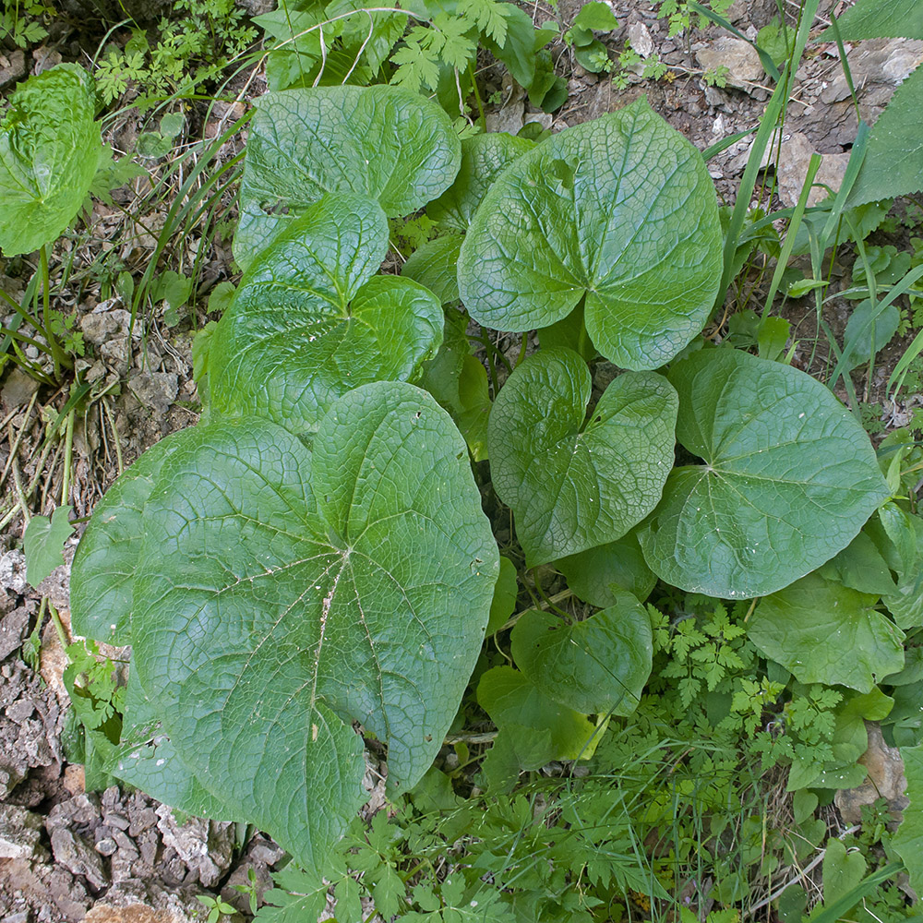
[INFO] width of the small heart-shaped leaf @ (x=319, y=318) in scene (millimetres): 102
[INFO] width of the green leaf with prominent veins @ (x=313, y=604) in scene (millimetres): 180
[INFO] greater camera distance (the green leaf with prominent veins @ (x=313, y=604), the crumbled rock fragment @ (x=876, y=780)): crumbled rock fragment
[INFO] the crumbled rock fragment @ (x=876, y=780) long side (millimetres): 47
